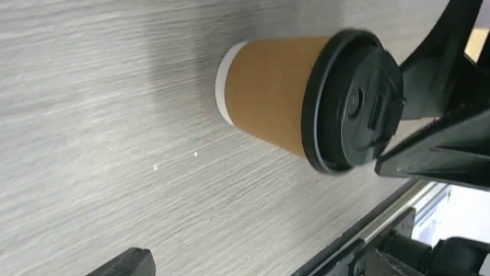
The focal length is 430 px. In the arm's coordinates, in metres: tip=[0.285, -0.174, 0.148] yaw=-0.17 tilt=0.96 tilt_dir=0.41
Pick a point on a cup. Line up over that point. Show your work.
Cup: pixel (267, 96)
Where the gripper would land: (63, 170)
Offset right in the image: about 0.105 m
Offset up in the image: about 0.030 m
Image right, in the arm's axes = (cos(yaw), sin(yaw)) = (cos(-0.17), sin(-0.17)) = (0.986, -0.169)
Image up, in the arm's axes = (-sin(yaw), cos(yaw)) = (0.169, 0.986)
Move = offset right * image right + offset up * image up = 0.105 * (0.986, -0.169) + 0.030 * (0.169, 0.986) = (0.109, 0.012) m
New position = tip + move = (0.285, -0.174) + (0.109, 0.012) = (0.394, -0.162) m
Length of the move = sqrt(0.109^2 + 0.012^2) = 0.110 m
Lined up to begin with (within 0.02 m)? 0.110 >= 0.02, so no
